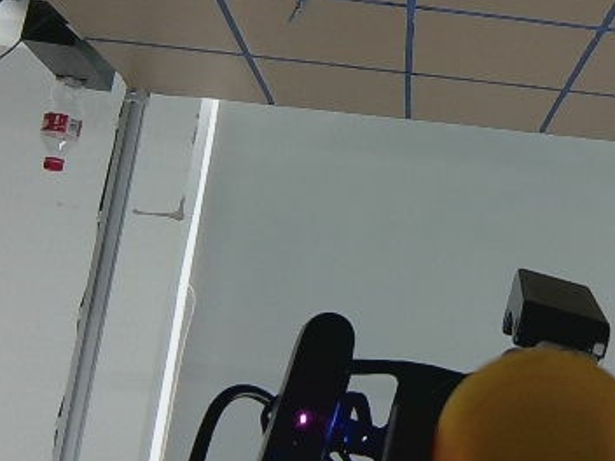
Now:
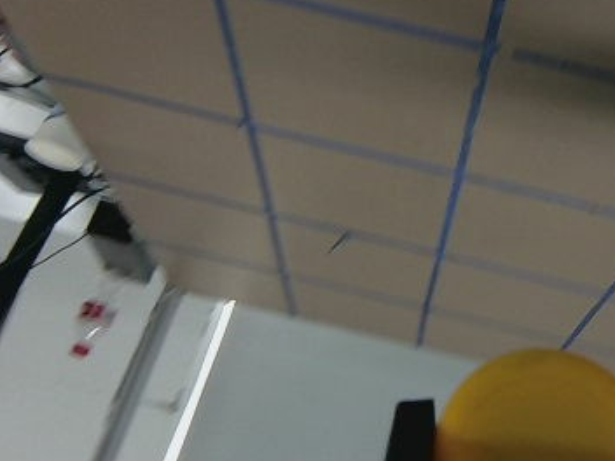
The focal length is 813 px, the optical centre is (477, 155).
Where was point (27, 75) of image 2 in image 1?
out of view
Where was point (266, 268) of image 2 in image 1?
[226, 51]
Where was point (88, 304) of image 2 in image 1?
[49, 117]
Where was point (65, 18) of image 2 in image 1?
out of view
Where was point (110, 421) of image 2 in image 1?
[100, 232]
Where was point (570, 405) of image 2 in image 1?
moved
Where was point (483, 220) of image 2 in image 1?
out of view
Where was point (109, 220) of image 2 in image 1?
[43, 22]
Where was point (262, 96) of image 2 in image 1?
out of view
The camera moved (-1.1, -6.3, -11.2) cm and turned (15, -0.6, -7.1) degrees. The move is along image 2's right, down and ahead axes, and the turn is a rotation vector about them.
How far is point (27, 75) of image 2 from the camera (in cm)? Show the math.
In image 1: out of view, so can't triangulate
Estimated depth: about 104.1 cm
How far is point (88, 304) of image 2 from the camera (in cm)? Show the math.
In image 1: (49, 117)
Lens distortion: small
Without the rotation = (49, 117) rotated by (-15, 0.6, 7.1) degrees = (49, 278)
Shift in x = 49 - 88 = -39 px
Pixels from centre = 49 - 477 = -428 px
Depth = (focal length * move right - pixels from centre * move ahead) / shift = (813 * (-1.1) - (-428) * (-11.2)) / (-39) = (-894.3 - 4793.6) / (-39) = -5687.9 / (-39) = 145.8 cm
